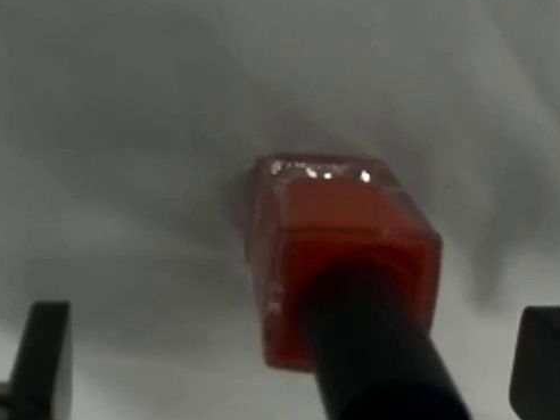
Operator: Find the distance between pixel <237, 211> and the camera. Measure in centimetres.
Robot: I'd say 17.9 cm.
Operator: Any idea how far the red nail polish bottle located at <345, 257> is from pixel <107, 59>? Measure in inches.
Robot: ~2.5 in
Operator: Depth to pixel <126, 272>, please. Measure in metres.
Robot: Somewhere near 0.181 m.
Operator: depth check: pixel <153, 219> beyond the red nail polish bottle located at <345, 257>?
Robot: Yes
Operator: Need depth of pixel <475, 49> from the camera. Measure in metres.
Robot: Its depth is about 0.172 m.
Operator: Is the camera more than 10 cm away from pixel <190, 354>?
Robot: Yes
